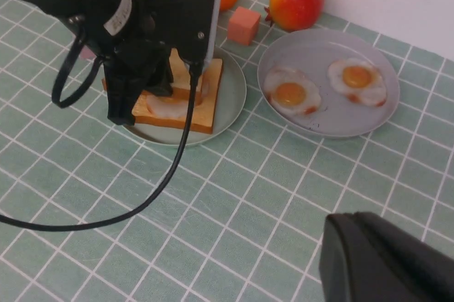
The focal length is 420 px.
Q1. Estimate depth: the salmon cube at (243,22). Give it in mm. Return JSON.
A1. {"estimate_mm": 603}

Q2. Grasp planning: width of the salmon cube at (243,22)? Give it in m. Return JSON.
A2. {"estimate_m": 0.045}

